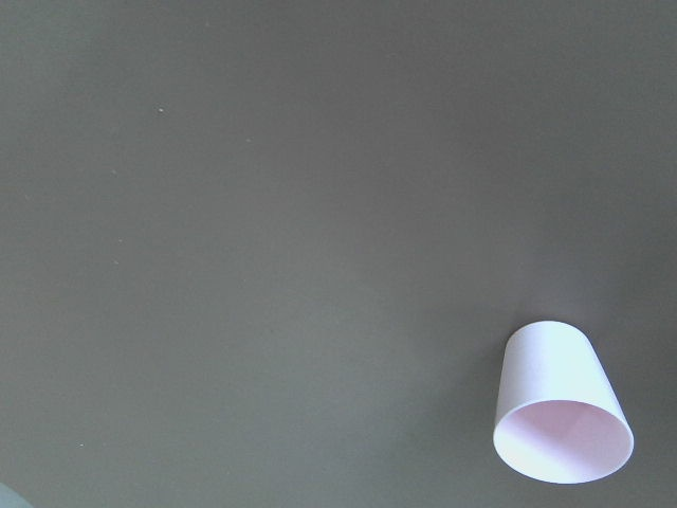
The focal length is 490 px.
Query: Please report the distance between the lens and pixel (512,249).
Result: Maybe 31.9 cm.
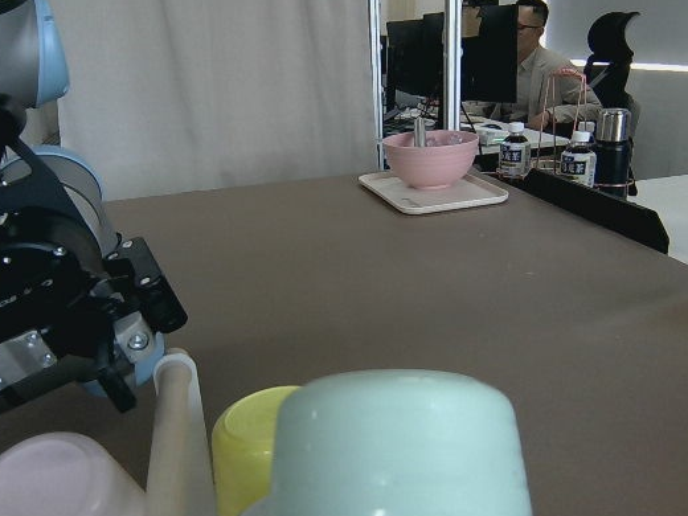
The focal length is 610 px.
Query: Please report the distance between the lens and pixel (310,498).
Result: Maybe 11.9 cm.
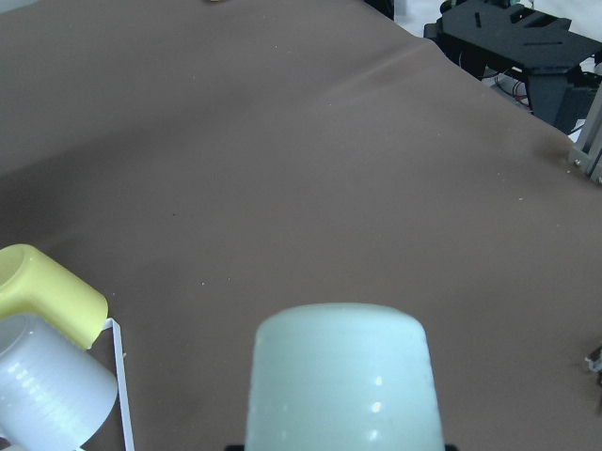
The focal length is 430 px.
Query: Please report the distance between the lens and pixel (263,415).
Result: Maybe 11.6 cm.
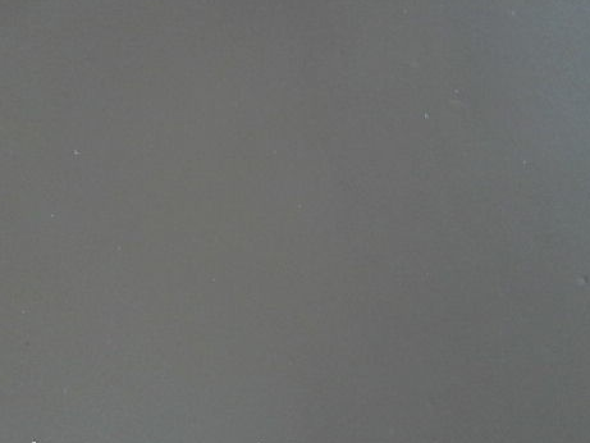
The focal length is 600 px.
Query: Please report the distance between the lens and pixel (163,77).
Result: Maybe 35.2 cm.
